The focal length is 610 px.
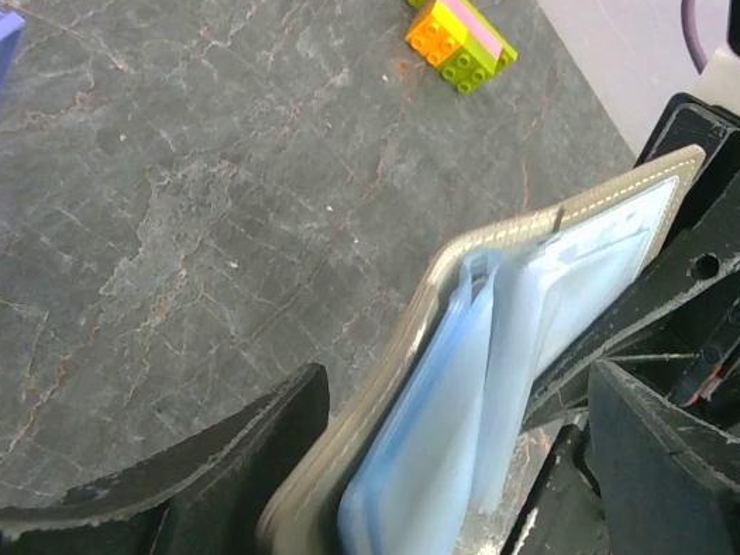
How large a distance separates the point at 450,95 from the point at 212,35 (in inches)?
7.30

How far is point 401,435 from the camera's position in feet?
0.330

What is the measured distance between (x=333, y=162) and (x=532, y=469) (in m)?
0.232

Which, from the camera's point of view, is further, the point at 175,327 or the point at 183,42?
the point at 183,42

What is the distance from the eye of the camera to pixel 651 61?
0.599 meters

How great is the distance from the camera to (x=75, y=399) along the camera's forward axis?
10.05 inches

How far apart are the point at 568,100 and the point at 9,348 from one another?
0.507m

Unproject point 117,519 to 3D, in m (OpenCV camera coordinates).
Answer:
(-0.025, 0.024, 0.064)

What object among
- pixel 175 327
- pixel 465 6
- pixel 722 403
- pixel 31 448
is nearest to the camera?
pixel 31 448

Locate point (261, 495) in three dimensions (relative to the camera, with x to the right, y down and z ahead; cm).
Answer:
(-1.7, 3.5, 10.0)

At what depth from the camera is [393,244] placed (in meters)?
0.380

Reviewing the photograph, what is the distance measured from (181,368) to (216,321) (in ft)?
0.091

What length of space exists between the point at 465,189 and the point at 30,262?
0.901 feet

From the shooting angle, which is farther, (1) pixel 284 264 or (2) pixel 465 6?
(2) pixel 465 6

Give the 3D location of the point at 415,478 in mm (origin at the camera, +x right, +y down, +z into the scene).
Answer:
(8, 37, 110)

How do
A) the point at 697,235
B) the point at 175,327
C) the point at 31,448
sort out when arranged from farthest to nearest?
the point at 175,327, the point at 31,448, the point at 697,235

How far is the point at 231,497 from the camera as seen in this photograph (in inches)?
3.50

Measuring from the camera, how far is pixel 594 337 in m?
0.185

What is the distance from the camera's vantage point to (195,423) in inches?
10.89

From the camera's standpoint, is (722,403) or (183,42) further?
(722,403)

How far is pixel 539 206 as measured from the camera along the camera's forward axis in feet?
1.597

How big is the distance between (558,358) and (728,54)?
127mm

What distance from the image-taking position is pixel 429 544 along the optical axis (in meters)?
0.124
